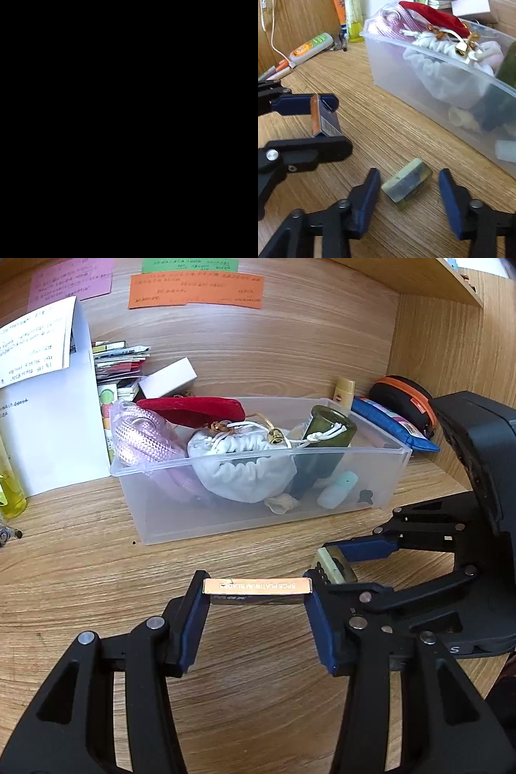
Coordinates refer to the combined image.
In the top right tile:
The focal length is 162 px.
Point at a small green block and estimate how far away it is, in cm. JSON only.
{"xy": [408, 186], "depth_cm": 10.0}
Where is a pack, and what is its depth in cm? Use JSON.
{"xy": [327, 122], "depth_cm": 9.6}
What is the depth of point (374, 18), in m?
0.132
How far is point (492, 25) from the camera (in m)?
0.237
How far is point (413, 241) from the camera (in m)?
0.096
